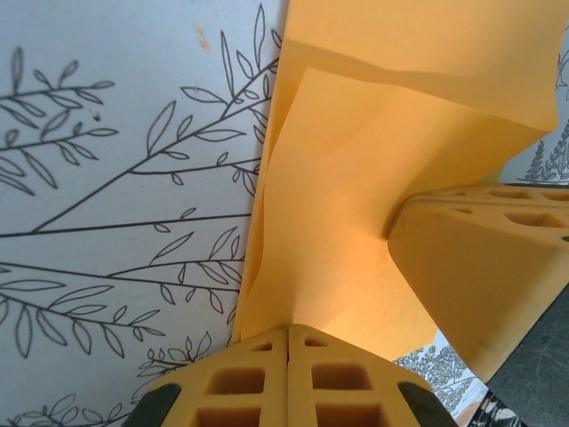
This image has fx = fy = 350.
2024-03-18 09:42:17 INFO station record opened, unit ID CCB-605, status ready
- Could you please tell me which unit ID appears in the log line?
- The unit ID in the log line is CCB-605.
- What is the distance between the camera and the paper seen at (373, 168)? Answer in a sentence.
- The camera is 3.2 inches from the paper seen at (373, 168).
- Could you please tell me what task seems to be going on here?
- Handling or folding a thin sheet
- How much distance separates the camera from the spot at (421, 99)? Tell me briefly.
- 3.2 inches or so.
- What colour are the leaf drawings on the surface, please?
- The leaf drawings are dark grey or black.
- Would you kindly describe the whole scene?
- A folded, yellow-orange sheet that looks like paper lies on a white surface decorated with dark line drawings of leafy branches. Orange gripper fingers with cut-out slots reach in from the bottom and the right, close to the sheet.
